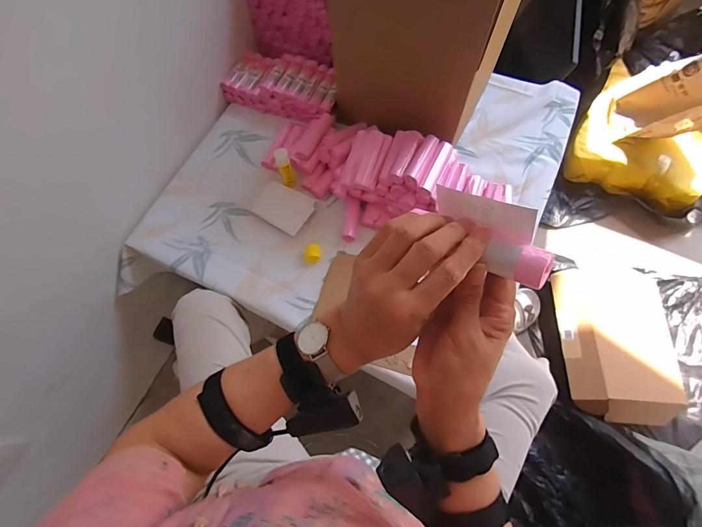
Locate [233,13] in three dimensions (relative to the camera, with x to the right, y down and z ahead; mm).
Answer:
(-265, -565, 842)

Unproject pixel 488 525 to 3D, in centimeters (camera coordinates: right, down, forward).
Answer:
(11.7, 22.2, 31.6)

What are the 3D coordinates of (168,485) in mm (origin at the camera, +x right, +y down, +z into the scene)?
(-151, 183, 307)

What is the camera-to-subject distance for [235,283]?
75.3cm

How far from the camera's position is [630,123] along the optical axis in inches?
49.43

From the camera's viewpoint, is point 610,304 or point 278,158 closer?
point 278,158

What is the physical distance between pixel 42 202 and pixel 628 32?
1.73 m

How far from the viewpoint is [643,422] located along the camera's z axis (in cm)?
101.7

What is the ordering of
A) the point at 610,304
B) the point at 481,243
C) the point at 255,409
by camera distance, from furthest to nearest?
the point at 610,304
the point at 255,409
the point at 481,243

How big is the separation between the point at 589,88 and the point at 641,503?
4.293 feet

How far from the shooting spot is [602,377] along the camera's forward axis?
3.216ft

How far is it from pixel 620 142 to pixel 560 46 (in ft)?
1.32

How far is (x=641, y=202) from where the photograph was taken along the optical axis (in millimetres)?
1272

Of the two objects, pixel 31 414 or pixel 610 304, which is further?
pixel 610 304

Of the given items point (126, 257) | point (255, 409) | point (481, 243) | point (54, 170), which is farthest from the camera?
point (126, 257)

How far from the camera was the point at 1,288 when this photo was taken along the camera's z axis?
55.5 centimetres

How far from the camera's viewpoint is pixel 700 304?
1194mm

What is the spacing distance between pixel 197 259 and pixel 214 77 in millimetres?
443

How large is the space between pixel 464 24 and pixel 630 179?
3.212 feet

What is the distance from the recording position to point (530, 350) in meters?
1.17

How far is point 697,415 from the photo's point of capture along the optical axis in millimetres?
1082

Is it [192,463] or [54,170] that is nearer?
[192,463]

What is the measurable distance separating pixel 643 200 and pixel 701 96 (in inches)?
12.92
